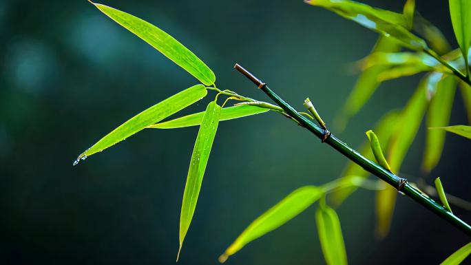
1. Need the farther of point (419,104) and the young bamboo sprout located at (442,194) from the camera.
point (419,104)
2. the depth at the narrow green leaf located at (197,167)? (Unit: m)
about 0.27 metres
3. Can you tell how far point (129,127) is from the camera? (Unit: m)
about 0.27 metres
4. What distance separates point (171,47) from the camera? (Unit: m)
about 0.27 metres
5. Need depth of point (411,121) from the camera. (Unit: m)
about 0.41 metres
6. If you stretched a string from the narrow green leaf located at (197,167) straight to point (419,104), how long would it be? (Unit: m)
about 0.21 metres
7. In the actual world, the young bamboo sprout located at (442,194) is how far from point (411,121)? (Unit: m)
about 0.15 metres
